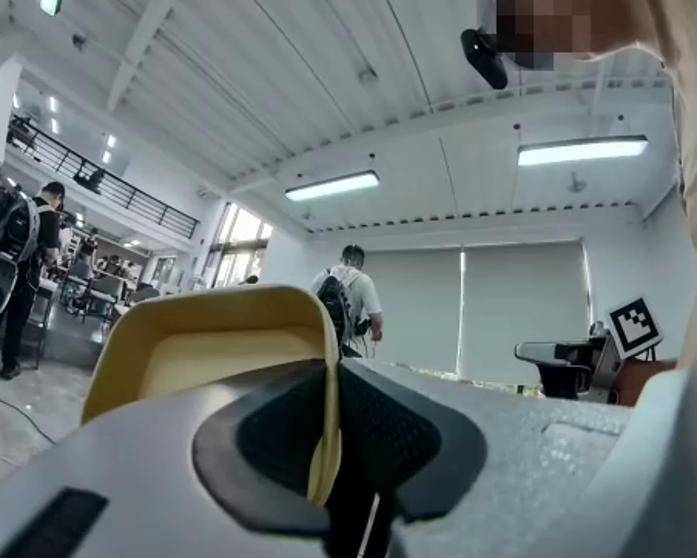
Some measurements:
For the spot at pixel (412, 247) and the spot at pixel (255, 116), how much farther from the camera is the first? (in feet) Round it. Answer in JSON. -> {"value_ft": 6}
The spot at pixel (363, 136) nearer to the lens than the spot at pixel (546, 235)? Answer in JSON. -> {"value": true}
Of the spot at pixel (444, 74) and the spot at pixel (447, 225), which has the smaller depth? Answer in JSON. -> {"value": "spot at pixel (444, 74)"}
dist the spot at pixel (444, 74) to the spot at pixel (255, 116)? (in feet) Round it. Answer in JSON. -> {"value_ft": 6}
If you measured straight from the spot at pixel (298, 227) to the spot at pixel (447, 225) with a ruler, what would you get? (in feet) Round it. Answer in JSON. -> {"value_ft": 9}
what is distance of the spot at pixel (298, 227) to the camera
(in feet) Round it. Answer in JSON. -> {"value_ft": 15}
